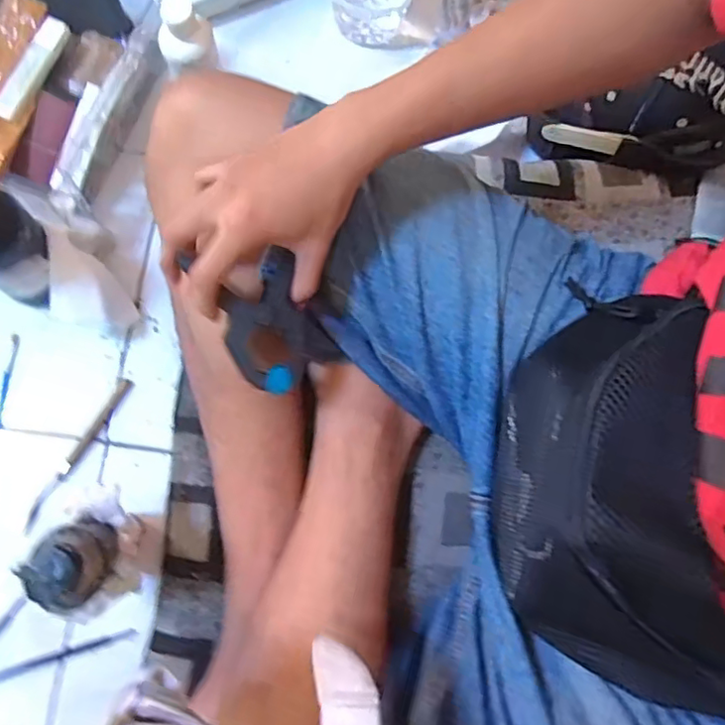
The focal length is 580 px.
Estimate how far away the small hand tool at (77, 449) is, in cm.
54.0
